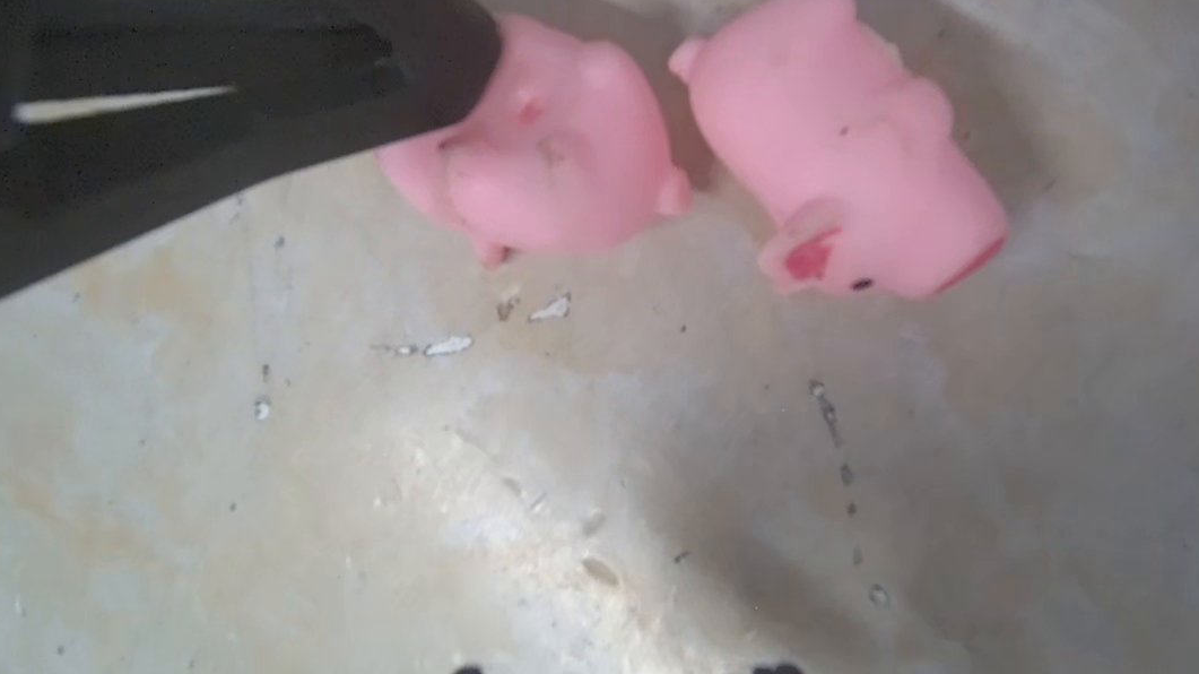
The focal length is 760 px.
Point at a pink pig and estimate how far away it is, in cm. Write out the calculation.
Position in the image: (820, 121)
Endpoints: (765, 4), (911, 297)
Size in the image = sqrt((911 - 765)^2 + (297 - 4)^2) = 327 px
True size ≈ 4.4 cm
Distance from the camera = focal length * true size / size in the image = 760 * 4.4 / 327 = 10.2 cm
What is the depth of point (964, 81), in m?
0.119
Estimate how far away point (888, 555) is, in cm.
12.2
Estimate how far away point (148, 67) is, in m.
0.084
